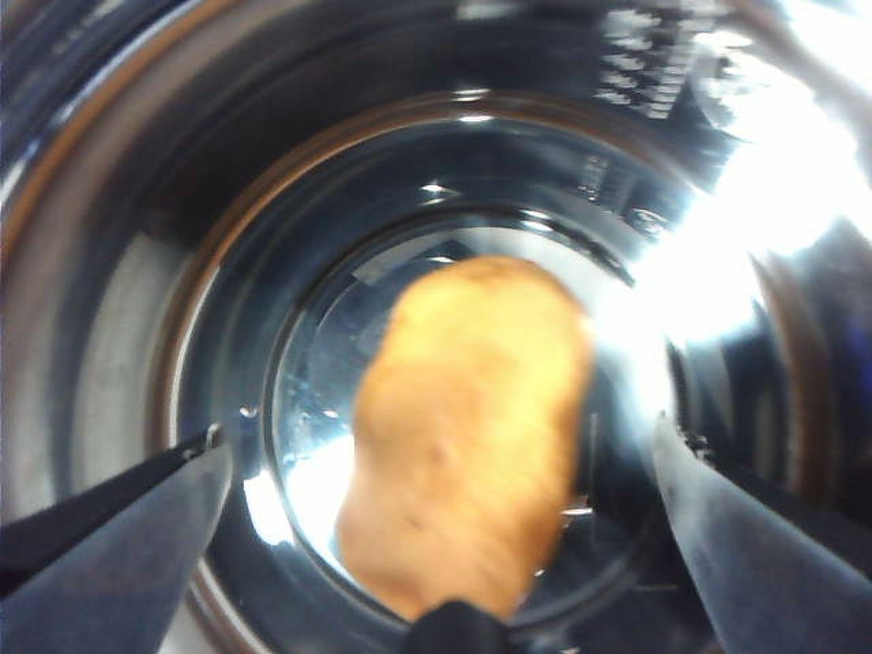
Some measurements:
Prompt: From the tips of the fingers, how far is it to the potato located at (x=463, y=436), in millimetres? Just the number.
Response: 5

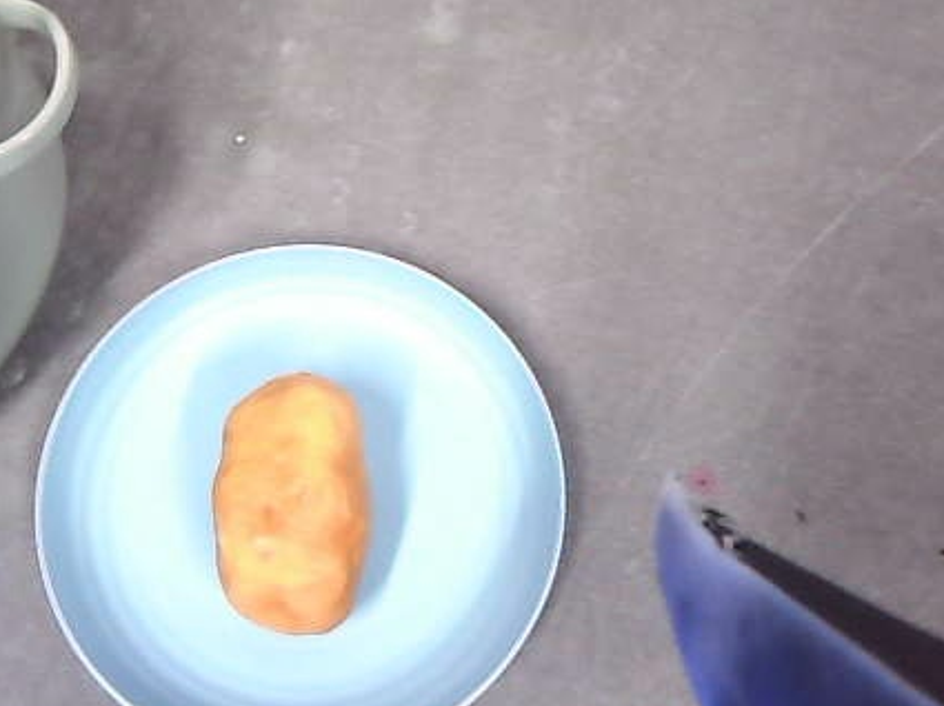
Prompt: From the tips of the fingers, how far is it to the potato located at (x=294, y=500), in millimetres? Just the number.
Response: 212

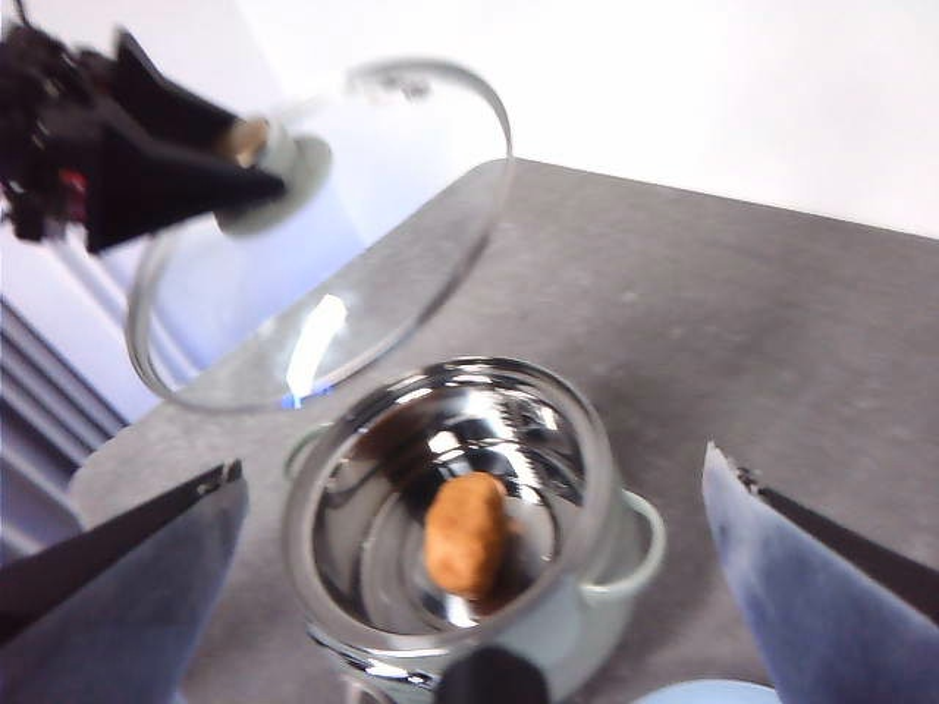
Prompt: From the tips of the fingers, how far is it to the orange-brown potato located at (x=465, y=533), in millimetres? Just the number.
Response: 340

